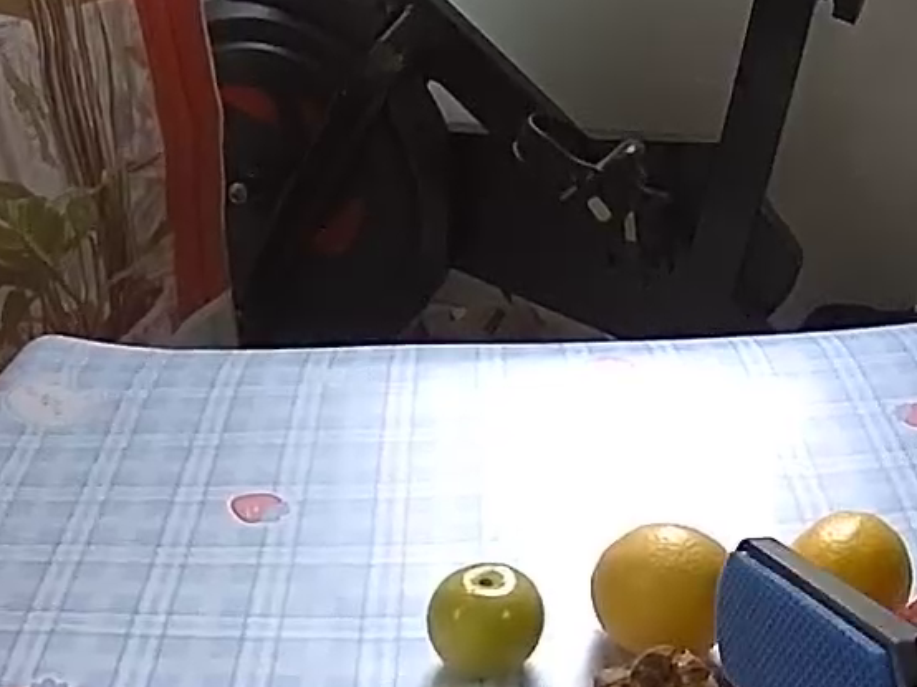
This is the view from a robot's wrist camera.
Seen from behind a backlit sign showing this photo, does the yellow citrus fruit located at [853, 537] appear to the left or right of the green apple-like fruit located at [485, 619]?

left

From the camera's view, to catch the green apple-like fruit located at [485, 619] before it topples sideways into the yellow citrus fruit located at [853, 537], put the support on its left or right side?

right

